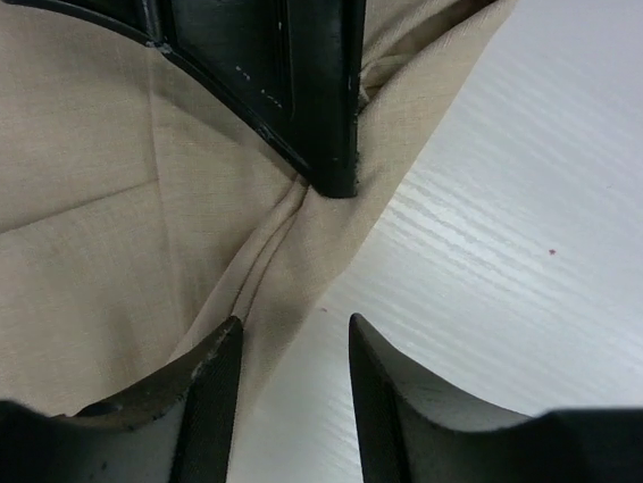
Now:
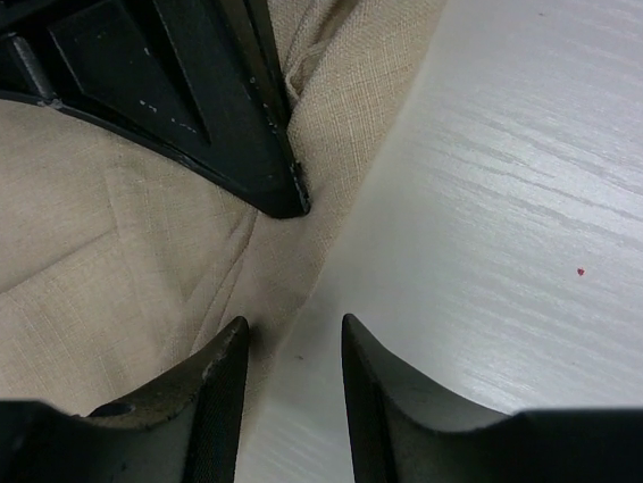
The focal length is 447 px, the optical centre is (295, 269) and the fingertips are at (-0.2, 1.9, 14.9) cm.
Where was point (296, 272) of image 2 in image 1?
[342, 246]
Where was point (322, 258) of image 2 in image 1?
[364, 235]
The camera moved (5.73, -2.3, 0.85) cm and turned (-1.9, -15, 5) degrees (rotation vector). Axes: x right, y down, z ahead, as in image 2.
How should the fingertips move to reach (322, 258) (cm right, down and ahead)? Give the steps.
In image 1: (364, 235)
Lens distortion: small
With the camera's turn undone = (364, 235) rotated by (1.9, 15, -5) degrees = (488, 205)
Parallax in x = 488 - 322 = 166 px
Pixels from centre = 488 - 295 = 193 px
Depth = (focal length * move right - pixels from centre * move ahead) / parallax = (447 * 5.73 - 193 * 0.85) / 166 = (2561.31 - 164.05) / 166 = 2397.26 / 166 = 14.4 cm
Right of the camera = (x - centre x) * depth / focal length = (322 - 295) * 14.4 / 447 = 0.9 cm
Down from the camera = (y - centre y) * depth / focal length = (258 - 269) * 14.4 / 447 = -0.4 cm
From the fingertips = (right, down, depth) - fingertips = (0.9, -0.4, 14.4) - (-0.2, 1.9, 14.9) = (1.1, -2.3, -0.5) cm
Between the fingers? maybe
